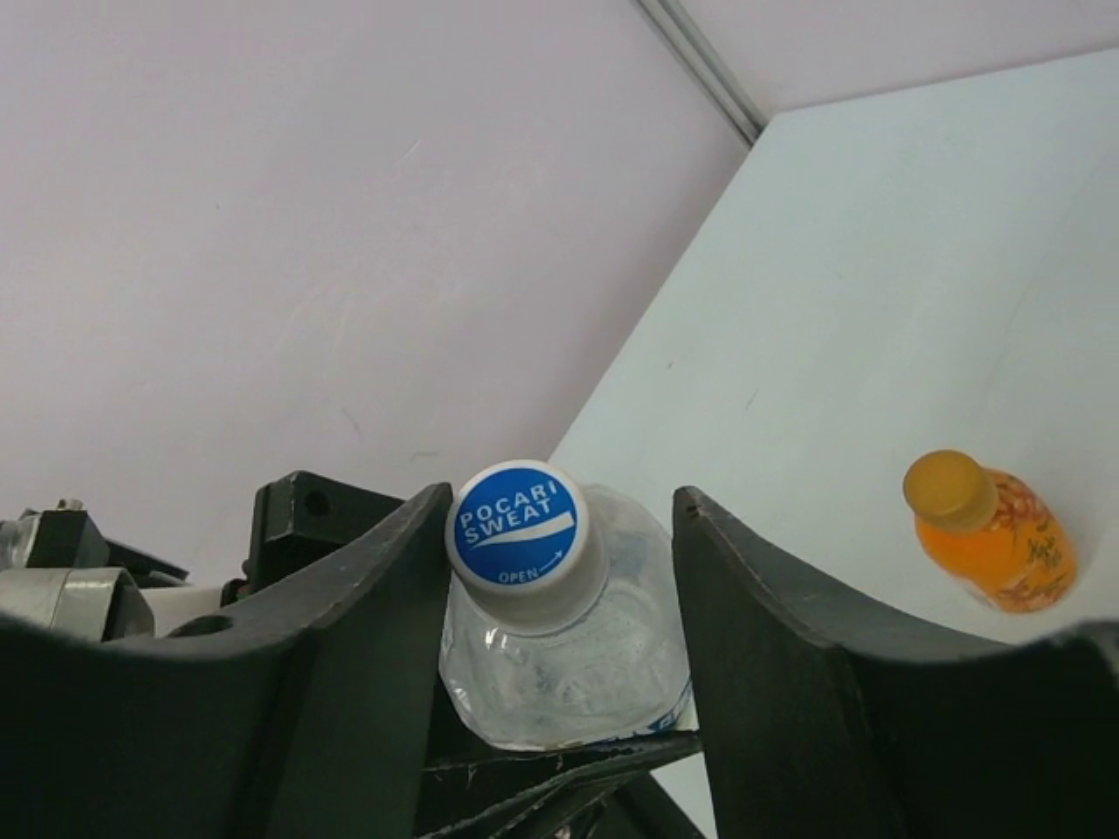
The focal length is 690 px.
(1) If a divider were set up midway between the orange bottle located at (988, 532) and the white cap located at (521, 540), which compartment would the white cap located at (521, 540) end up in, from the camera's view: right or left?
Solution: Left.
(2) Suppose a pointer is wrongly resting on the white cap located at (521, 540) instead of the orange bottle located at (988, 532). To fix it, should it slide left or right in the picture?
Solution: Right.
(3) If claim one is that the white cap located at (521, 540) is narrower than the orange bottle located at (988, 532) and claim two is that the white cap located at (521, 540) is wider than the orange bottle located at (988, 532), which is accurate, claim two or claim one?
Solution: Claim one.
